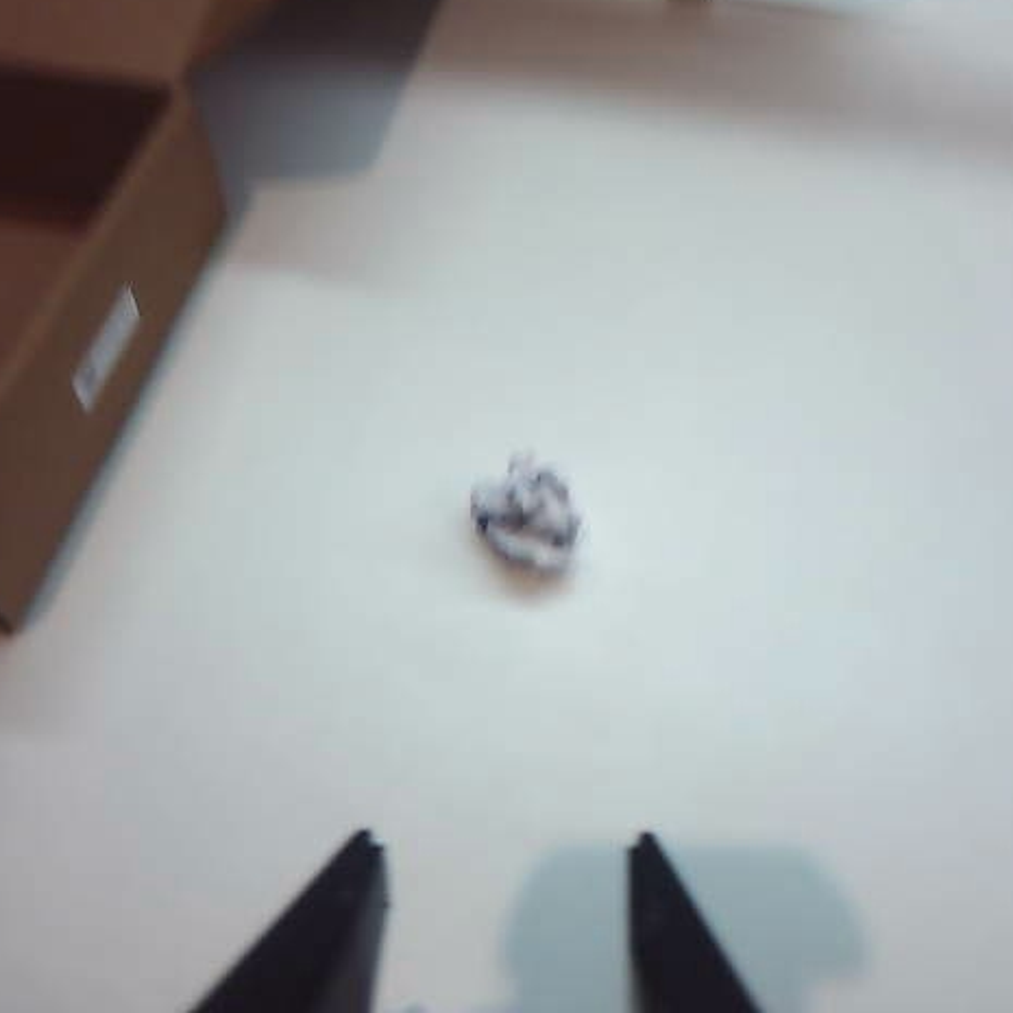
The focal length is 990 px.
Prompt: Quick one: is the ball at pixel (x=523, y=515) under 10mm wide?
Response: No.

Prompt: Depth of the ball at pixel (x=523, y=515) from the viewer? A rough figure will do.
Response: About 30cm.

